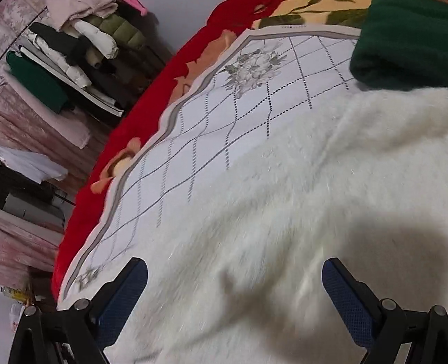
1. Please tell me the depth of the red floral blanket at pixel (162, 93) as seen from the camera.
516 millimeters.
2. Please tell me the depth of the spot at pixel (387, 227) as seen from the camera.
131 millimeters.
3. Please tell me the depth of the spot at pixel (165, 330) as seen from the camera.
186 millimeters.
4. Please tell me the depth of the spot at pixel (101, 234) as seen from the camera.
367 millimeters.
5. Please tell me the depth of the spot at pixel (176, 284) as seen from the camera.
196 millimeters.
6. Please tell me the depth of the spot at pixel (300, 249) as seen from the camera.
160 millimeters.
